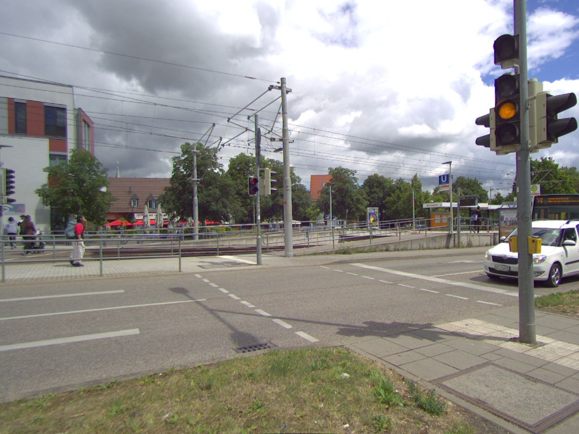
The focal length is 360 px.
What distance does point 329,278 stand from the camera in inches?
360

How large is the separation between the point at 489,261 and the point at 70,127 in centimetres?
3460

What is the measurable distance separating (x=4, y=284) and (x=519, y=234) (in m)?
9.65

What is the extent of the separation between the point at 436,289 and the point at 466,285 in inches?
37.2

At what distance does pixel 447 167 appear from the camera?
20468 millimetres

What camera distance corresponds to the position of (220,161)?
34702 mm

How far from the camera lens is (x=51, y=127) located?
31.4m

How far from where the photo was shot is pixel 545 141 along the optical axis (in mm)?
4110

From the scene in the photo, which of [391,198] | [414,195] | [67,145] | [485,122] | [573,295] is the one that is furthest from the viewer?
[391,198]

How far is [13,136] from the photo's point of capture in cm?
3007

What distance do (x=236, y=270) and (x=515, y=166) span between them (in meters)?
7.46

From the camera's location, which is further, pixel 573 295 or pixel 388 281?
pixel 388 281

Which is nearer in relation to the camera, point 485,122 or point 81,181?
point 485,122

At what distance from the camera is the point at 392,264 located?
11.6 meters

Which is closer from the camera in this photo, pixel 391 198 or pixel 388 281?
pixel 388 281

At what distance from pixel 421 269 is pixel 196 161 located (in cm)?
2520

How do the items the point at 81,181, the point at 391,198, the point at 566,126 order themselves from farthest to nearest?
the point at 391,198 → the point at 81,181 → the point at 566,126

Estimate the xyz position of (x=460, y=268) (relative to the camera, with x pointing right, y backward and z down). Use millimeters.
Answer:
(5349, -10947, 1554)

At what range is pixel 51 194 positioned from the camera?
2669 cm

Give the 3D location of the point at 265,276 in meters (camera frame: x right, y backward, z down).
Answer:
(-0.59, -8.90, 1.44)

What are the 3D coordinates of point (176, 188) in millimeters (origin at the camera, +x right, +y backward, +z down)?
(-10093, -32318, -2475)

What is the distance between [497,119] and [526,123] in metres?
0.45

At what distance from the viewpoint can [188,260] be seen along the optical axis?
1193 cm
